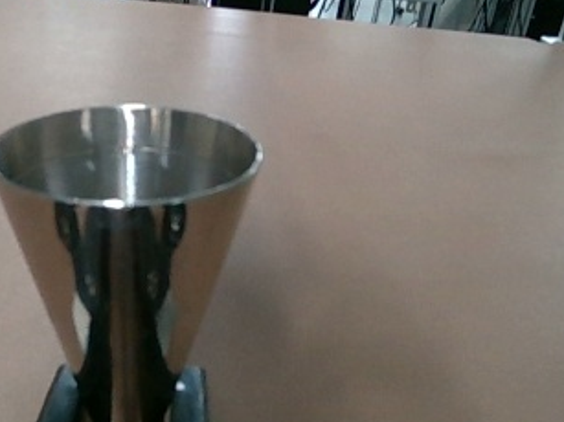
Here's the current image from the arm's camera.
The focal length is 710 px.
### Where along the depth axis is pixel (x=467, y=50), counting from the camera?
109.4 centimetres

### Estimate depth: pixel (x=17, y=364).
34.2 centimetres

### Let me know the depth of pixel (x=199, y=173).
13.8 centimetres

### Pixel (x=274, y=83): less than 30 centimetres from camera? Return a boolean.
false

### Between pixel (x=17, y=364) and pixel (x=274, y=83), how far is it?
53.5 centimetres

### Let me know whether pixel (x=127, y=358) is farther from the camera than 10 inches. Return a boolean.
false

